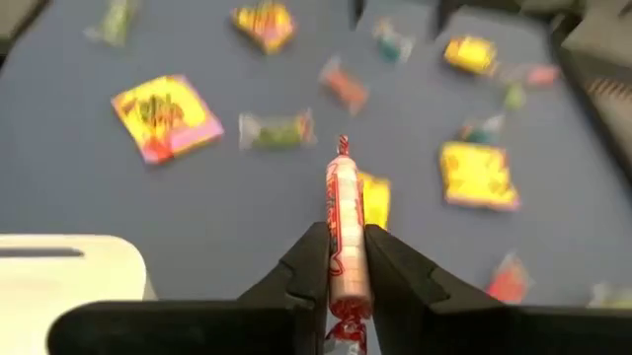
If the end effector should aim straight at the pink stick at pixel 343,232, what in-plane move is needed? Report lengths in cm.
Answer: 0.3 cm to the left, then 0.5 cm up
